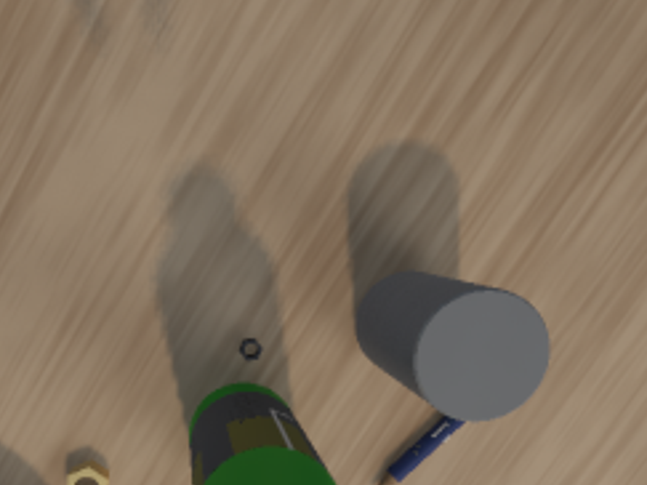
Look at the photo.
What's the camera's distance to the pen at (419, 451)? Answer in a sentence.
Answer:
I'd say 29.8 cm.
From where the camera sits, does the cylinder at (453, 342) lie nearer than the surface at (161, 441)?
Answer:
Yes
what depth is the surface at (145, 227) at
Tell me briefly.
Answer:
Looks like 26.8 cm.
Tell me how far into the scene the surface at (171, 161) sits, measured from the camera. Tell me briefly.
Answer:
About 27.0 cm.
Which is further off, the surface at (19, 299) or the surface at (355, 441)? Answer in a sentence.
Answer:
The surface at (355, 441) is more distant.
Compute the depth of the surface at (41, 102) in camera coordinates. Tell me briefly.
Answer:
Roughly 25.5 cm from the viewpoint.
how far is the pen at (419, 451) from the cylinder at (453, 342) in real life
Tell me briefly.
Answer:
Straight line: 9.5 cm.
